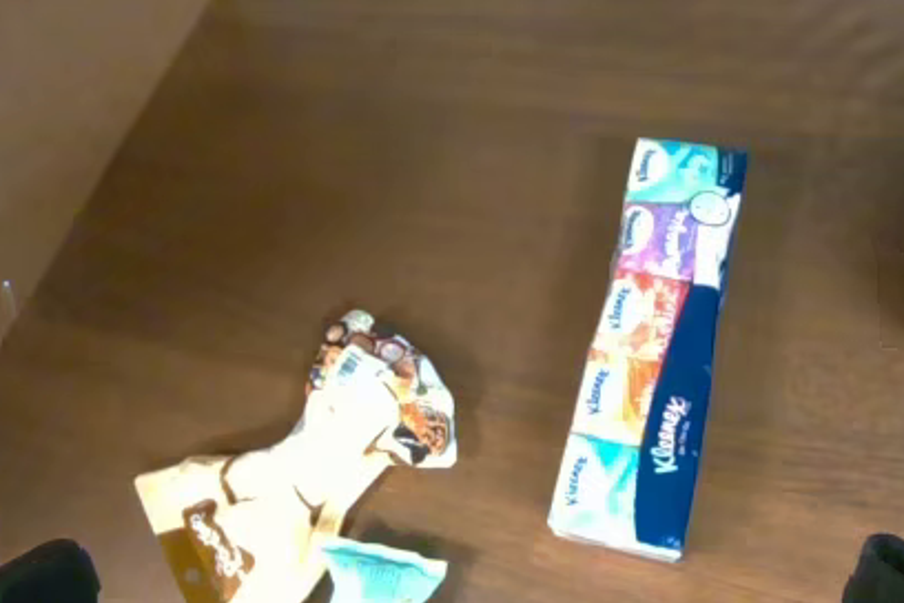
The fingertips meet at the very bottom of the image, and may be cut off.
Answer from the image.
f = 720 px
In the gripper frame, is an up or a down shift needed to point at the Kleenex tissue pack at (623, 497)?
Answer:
down
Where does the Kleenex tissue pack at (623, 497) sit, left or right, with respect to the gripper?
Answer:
right
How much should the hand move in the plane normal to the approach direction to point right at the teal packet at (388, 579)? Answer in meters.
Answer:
left by 0.067 m, down by 0.253 m
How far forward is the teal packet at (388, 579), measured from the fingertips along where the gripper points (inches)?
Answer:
9.8 in
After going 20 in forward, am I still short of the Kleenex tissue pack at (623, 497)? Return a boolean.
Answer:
false
